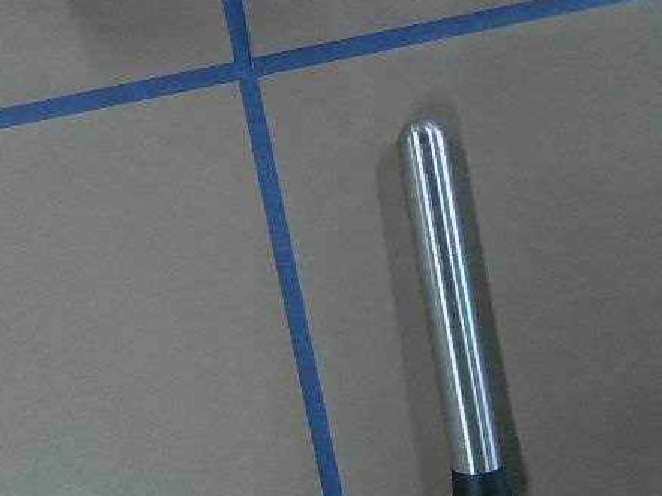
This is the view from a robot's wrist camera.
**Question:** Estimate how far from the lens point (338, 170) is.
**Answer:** roughly 35.6 cm

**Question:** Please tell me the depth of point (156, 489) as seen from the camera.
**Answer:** roughly 35.7 cm

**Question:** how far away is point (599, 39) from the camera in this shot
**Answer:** roughly 36.1 cm

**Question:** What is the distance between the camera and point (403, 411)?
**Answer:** roughly 36.4 cm

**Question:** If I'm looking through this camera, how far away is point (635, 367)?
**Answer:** roughly 37.2 cm

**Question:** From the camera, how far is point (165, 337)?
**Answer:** roughly 35.4 cm

